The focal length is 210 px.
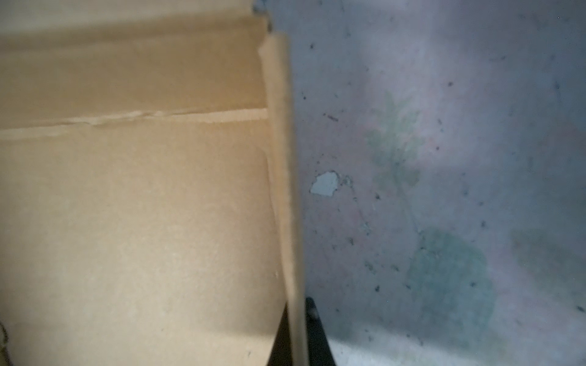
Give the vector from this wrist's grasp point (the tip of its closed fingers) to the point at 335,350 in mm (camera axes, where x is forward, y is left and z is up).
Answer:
(5, -19, -21)

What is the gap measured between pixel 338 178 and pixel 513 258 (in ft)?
0.24

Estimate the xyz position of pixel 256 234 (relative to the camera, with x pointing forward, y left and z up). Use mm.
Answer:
(90, 18, -18)

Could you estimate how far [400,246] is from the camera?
88 mm

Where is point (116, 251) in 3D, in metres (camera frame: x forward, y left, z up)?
(0.096, 0.085, -0.026)

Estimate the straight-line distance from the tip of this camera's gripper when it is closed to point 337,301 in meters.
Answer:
0.02

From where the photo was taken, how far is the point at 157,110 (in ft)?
0.27

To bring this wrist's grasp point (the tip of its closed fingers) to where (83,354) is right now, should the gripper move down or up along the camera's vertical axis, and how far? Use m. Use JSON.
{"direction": "down", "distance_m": 0.029}

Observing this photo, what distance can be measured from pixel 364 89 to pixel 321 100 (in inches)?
0.67

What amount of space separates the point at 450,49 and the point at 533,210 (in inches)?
2.55

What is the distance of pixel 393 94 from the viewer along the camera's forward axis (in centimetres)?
8.0

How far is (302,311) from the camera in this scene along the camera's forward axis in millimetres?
83

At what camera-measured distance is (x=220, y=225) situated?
9.1cm

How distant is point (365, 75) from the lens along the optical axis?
81 millimetres

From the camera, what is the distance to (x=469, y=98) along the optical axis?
77 mm

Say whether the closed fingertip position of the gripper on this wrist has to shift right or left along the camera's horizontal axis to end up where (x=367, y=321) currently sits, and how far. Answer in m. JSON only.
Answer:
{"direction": "right", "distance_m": 0.033}

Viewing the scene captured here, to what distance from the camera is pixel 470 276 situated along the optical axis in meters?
0.09

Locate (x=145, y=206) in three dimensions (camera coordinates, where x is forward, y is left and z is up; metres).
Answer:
(0.092, 0.068, -0.006)

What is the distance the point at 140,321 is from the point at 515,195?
0.17 metres

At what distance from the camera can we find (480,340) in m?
0.09

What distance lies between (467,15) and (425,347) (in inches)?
4.93

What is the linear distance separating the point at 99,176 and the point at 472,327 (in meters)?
0.17
